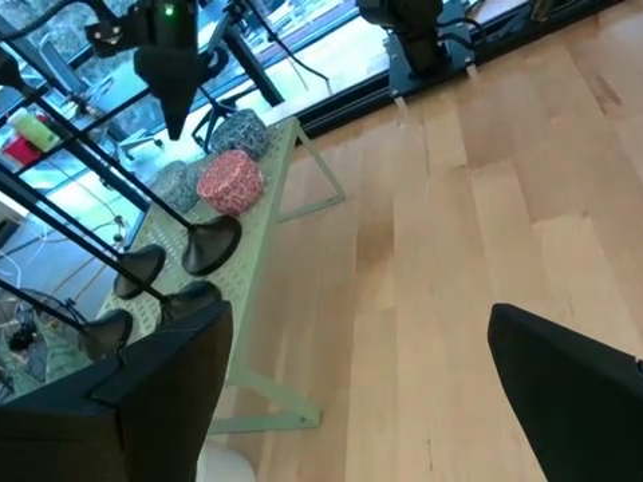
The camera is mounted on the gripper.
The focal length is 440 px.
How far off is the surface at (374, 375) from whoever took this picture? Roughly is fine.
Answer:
41 cm
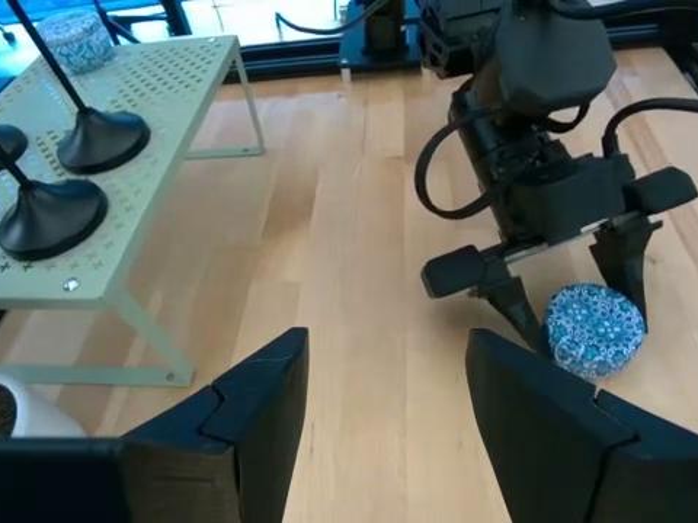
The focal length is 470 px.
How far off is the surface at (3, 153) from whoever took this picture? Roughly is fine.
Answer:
28 cm
